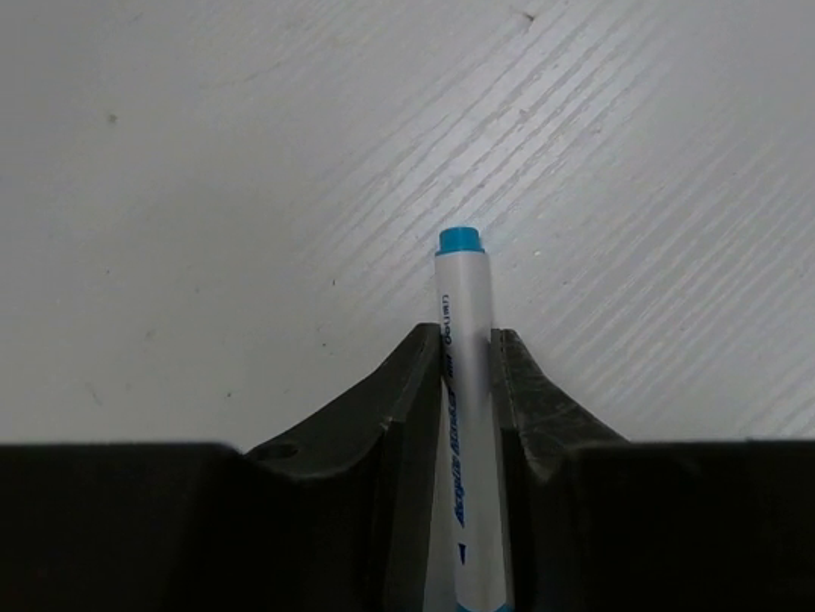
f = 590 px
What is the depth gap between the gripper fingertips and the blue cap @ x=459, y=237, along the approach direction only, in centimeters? About 2.2 centimeters
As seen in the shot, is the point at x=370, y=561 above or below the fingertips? Below
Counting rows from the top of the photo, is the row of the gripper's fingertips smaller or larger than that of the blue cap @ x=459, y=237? Larger
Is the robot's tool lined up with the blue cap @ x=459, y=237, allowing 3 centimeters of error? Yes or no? Yes
